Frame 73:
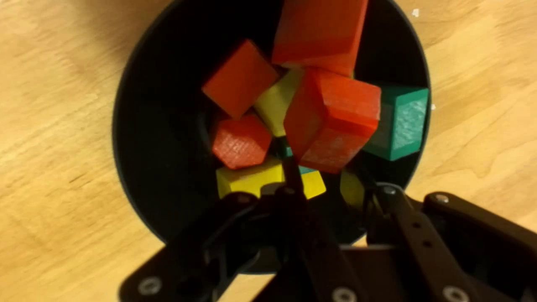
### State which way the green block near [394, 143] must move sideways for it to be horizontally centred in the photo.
left

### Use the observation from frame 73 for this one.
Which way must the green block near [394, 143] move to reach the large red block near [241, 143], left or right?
left

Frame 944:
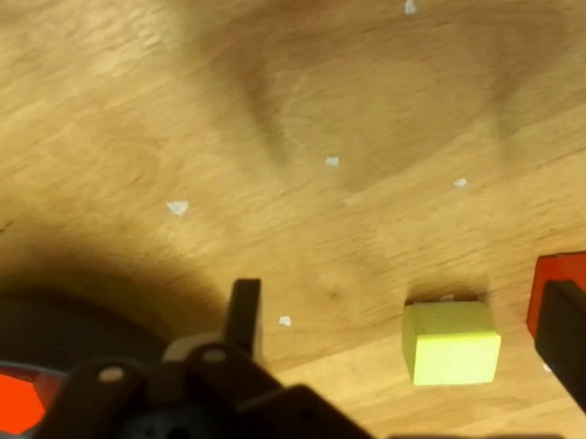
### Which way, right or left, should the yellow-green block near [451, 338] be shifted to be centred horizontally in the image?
left

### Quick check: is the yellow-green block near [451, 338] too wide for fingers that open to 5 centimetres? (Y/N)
N

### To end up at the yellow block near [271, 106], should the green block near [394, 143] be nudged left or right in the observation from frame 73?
left

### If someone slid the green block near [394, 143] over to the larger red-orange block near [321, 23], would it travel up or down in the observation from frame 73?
up

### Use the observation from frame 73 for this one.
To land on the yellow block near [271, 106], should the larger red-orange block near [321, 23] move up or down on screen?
down

